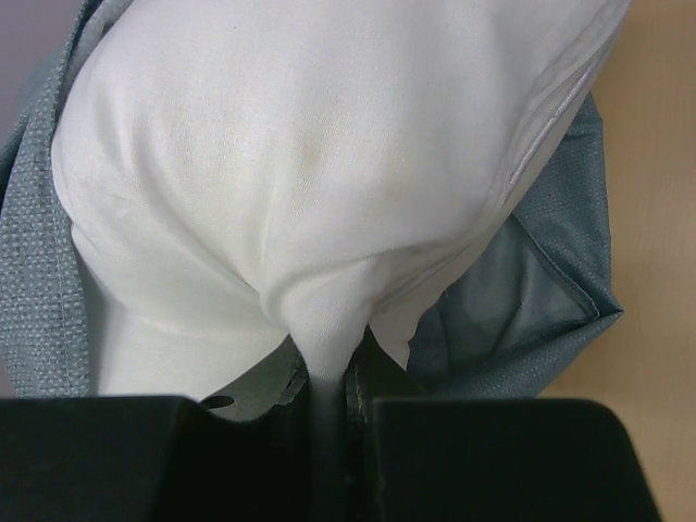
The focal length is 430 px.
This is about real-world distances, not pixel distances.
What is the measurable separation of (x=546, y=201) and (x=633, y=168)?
0.189 feet

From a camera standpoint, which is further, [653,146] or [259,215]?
[653,146]

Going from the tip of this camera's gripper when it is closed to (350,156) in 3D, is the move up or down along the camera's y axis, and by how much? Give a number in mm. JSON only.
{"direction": "up", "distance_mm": 47}

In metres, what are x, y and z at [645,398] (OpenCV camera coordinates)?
(0.179, 0.082, 0.258)

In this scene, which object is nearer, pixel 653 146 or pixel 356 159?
pixel 356 159

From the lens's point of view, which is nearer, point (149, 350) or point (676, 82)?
point (149, 350)

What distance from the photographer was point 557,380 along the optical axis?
11.21 inches

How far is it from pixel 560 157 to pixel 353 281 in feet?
0.70

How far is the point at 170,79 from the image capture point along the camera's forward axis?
0.12 m

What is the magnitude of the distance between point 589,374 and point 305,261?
244 mm

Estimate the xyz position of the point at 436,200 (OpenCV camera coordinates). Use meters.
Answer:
(0.024, -0.017, 0.117)

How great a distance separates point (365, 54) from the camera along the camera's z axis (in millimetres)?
112

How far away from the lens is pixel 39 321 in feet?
0.50

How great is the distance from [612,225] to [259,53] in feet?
0.80

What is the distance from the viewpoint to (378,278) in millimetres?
114

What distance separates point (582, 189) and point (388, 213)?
20.1 cm

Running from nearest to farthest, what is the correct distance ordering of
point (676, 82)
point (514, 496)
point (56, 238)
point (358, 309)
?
point (514, 496), point (358, 309), point (56, 238), point (676, 82)

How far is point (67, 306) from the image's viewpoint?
0.15 meters

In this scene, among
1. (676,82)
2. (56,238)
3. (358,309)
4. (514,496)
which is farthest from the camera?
(676,82)

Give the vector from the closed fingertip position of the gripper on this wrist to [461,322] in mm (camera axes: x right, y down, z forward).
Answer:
(74, 17, 115)

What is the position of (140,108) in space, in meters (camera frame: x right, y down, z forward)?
(-0.062, -0.046, 0.127)

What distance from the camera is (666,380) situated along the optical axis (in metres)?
0.25

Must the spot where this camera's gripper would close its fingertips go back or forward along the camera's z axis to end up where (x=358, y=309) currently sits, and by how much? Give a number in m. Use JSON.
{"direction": "back", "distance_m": 0.040}

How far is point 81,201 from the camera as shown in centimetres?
13.9

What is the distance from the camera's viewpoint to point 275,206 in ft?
0.38

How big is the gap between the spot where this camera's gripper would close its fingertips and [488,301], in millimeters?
146

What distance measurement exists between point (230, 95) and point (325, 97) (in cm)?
2.8
